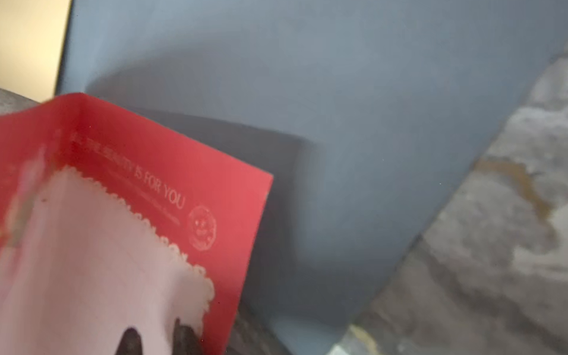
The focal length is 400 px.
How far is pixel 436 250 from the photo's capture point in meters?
0.092

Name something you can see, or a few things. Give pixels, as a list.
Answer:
- letter paper (107, 242)

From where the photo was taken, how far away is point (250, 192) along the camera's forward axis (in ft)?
0.322

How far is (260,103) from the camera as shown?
4.05 inches

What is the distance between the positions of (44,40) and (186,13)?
7.4cm

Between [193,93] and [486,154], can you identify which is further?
[193,93]

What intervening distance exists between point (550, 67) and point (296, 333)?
0.071 meters

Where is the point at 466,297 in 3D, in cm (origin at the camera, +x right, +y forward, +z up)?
(3.1, 9.1, -2.0)

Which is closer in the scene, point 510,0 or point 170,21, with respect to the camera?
point 510,0

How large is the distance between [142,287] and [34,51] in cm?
10.5

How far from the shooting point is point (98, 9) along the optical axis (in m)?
0.125

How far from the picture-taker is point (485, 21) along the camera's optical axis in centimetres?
8.6

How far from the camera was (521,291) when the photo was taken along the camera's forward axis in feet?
0.290

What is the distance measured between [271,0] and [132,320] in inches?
3.58

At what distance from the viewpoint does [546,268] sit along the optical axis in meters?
0.087

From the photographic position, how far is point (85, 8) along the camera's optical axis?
0.128m

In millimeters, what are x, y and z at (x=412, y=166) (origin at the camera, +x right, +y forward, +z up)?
(24, 92, 3)
